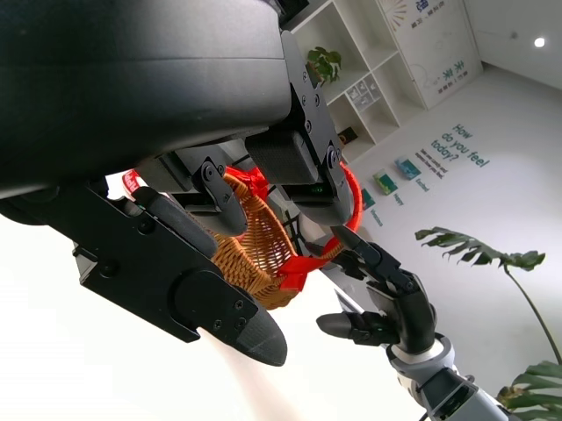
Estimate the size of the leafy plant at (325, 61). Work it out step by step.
Actual size ≈ 38.7 cm
Endpoints: (318, 47), (335, 80)
Size in the image = √((335 − 318)² + (80 − 47)²) = 37 px
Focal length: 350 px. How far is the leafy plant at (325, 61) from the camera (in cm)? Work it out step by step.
Depth = focal length × actual size / size in the image = 350 × 38.7 / 37 = 366.1 cm
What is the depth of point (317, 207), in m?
0.157
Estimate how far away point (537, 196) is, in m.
2.669
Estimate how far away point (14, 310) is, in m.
0.217
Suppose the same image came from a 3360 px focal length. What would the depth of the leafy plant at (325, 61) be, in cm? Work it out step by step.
Depth = focal length × actual size / size in the image = 3360 × 38.7 / 37 = 3514.4 cm
